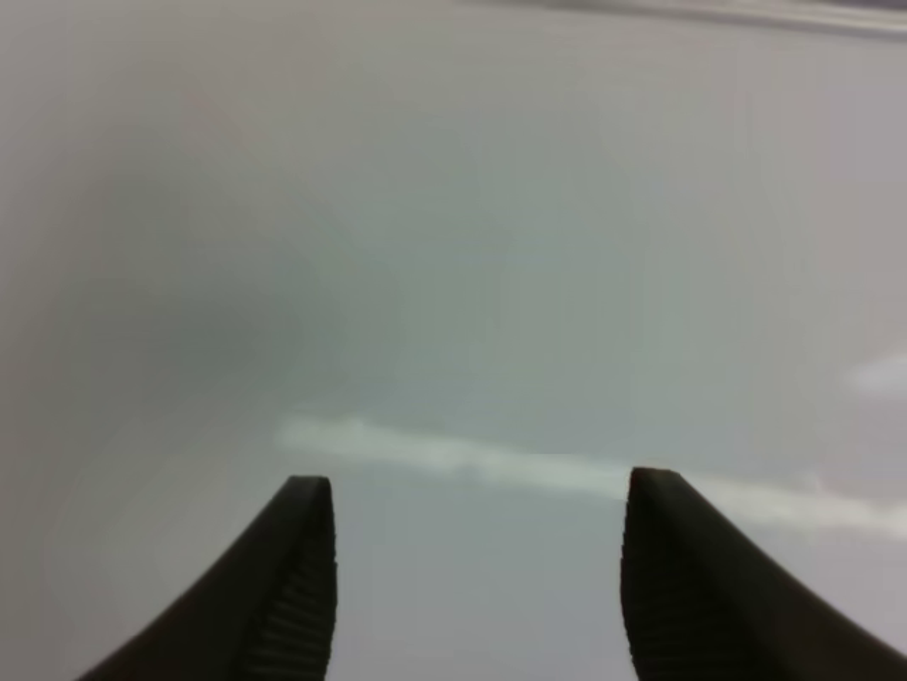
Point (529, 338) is 0 millimetres above the tabletop.
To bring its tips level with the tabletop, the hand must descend 220 millimetres.
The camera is 344 millimetres above the tabletop.
